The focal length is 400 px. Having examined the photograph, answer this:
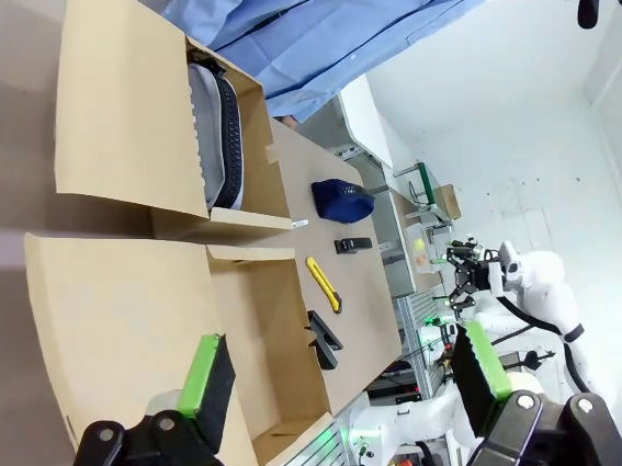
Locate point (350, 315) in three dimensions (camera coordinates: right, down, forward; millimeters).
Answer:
(89, 187, 886)

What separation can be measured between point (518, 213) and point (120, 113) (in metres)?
3.417

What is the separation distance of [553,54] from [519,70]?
13.28 inches

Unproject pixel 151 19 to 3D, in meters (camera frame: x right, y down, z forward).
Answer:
(-0.174, -0.232, 0.366)

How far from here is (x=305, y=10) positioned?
0.626 meters

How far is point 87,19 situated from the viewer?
265 millimetres

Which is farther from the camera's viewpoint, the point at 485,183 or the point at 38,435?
the point at 485,183

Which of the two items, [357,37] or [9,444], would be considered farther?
[357,37]

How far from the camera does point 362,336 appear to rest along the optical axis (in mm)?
912

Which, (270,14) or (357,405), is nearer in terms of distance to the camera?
(270,14)

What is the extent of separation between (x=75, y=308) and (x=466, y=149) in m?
3.646

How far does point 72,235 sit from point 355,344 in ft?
2.188

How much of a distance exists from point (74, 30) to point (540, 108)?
3824 mm

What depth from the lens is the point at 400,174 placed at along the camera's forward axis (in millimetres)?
2330

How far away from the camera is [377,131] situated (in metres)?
1.880

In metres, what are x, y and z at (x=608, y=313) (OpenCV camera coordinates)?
(2.432, 0.656, 2.570)

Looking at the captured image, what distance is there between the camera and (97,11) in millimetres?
278

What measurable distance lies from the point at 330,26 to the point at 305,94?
0.538 feet

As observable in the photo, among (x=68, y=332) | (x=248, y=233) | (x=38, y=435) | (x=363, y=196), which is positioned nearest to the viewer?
(x=68, y=332)

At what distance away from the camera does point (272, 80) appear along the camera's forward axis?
2.425 feet

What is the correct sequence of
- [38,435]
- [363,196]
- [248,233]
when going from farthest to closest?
1. [363,196]
2. [248,233]
3. [38,435]

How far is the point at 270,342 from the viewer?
22.21 inches

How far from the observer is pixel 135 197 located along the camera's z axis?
299 millimetres
